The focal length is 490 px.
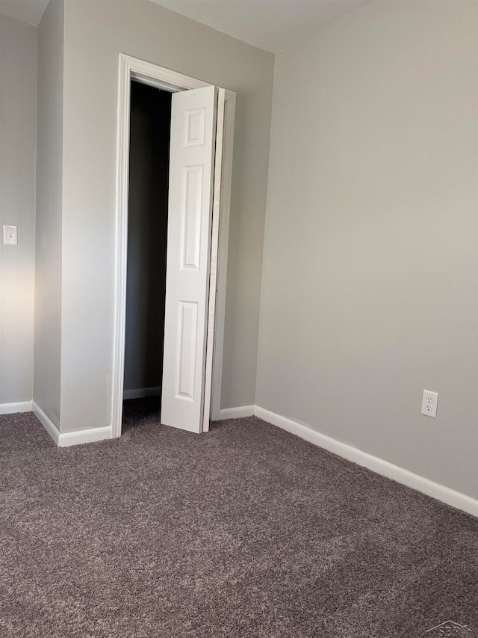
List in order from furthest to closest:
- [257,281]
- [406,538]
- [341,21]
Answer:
[257,281] → [341,21] → [406,538]

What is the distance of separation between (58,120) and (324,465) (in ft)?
8.04

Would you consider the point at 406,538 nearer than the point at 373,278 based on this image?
Yes

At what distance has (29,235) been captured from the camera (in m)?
3.30

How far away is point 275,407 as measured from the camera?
344 centimetres

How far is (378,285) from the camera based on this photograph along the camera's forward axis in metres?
2.68

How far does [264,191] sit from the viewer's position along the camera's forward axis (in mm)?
3473

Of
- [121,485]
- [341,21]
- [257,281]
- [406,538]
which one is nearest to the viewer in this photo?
[406,538]

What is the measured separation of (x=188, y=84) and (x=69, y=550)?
2658mm

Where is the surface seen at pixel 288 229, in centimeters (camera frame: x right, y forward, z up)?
(34, 331, 61)

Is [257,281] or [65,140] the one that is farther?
[257,281]

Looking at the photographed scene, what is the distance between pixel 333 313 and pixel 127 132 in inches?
64.0

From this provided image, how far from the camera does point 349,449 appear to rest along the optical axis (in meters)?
2.84

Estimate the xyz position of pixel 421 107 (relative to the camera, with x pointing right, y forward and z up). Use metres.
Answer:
(0.92, 2.44, 1.06)

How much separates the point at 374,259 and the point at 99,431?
1.91m

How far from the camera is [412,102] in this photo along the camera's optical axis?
2.48 meters

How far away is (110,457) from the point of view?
270 cm

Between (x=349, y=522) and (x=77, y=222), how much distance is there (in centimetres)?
210

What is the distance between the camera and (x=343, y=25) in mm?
2859

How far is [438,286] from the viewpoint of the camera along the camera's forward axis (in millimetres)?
2377

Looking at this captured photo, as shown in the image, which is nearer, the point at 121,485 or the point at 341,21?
the point at 121,485

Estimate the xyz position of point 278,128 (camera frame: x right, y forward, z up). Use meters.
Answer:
(0.28, 3.38, 1.32)

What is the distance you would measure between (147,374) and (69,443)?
4.17 ft
